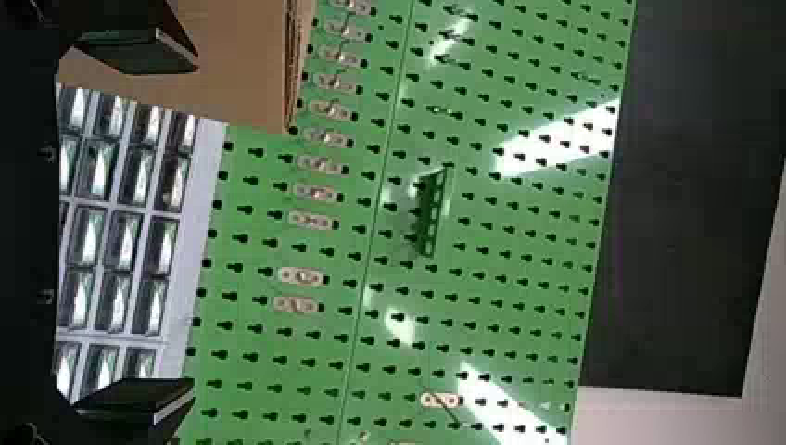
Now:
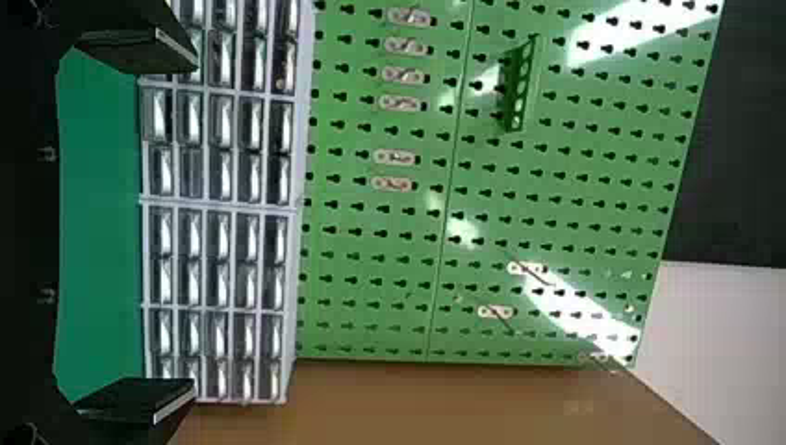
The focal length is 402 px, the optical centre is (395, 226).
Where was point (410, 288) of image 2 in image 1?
[311, 423]
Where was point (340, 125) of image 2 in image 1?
[243, 240]
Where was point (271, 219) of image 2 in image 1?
[134, 352]
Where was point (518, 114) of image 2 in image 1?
[430, 238]
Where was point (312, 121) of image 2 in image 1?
[211, 235]
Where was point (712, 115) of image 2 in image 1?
[615, 245]
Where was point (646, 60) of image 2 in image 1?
[552, 193]
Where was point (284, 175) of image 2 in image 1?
[157, 300]
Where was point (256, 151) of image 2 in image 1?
[126, 271]
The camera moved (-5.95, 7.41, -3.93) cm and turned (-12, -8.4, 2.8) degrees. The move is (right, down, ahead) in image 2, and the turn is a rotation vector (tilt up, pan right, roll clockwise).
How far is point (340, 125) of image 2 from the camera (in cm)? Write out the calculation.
In image 1: (243, 240)
Lens distortion: small
Corrected for the turn = (243, 240) rotated by (12, 8.4, -2.8) degrees = (305, 162)
Parallax in y = 162 - 125 = 37 px
Pixels from centre = 162 - 226 = -64 px
Depth = (focal length × move down - pixels from centre × move ahead) / parallax = (402 × 7.41 - (-64) × (-3.93)) / 37 = (2978.82 - 251.52) / 37 = 2727.3 / 37 = 73.7 cm
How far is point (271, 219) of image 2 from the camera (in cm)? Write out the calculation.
In image 1: (134, 352)
Lens distortion: small
Corrected for the turn = (134, 352) rotated by (12, 8.4, -2.8) degrees = (223, 268)
Parallax in y = 268 - 219 = 49 px
Pixels from centre = 268 - 226 = 42 px
Depth = (focal length × move down - pixels from centre × move ahead) / parallax = (402 × 7.41 - 42 × (-3.93)) / 49 = (2978.82 - (-165.06)) / 49 = 3143.88 / 49 = 64.2 cm
